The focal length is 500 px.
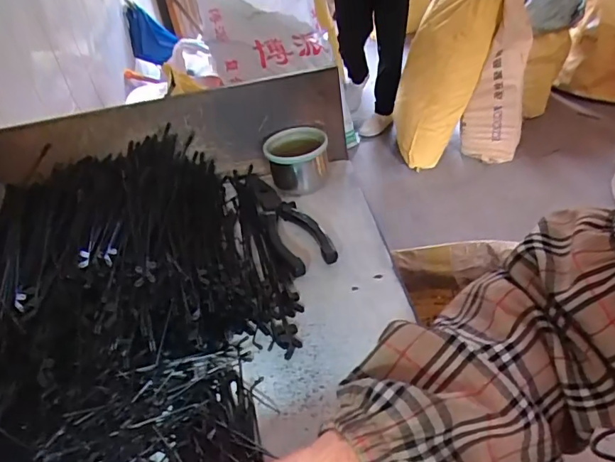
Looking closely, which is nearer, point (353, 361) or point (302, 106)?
point (353, 361)

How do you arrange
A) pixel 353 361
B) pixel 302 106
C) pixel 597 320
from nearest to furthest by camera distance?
pixel 597 320 < pixel 353 361 < pixel 302 106

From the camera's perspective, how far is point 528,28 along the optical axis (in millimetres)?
1763

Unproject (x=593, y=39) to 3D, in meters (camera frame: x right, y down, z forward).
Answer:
(1.287, -0.861, 2.251)

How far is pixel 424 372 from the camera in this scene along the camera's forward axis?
10.60 inches

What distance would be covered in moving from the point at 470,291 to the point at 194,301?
0.206m

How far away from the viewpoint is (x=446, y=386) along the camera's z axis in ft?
0.872

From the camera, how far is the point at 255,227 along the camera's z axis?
20.62 inches

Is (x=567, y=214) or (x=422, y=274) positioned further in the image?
(x=422, y=274)

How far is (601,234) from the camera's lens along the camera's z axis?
0.280 meters

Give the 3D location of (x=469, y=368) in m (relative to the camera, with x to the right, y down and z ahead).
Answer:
(0.086, 0.073, 0.266)

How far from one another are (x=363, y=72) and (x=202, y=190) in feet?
7.644

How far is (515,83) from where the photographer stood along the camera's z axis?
182.2cm

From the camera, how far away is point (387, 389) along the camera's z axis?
0.250 meters

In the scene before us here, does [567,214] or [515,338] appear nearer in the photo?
[515,338]

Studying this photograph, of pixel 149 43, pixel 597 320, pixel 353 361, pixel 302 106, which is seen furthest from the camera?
pixel 149 43

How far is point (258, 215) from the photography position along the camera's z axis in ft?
1.717

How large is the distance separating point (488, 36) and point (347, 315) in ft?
5.171

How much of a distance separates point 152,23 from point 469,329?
262.0 centimetres

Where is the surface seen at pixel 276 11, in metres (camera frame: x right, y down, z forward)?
(-0.136, -0.967, 2.199)

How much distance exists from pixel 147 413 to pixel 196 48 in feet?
7.516

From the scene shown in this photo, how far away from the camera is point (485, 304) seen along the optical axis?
0.307 metres

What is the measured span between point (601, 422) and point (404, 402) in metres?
0.121
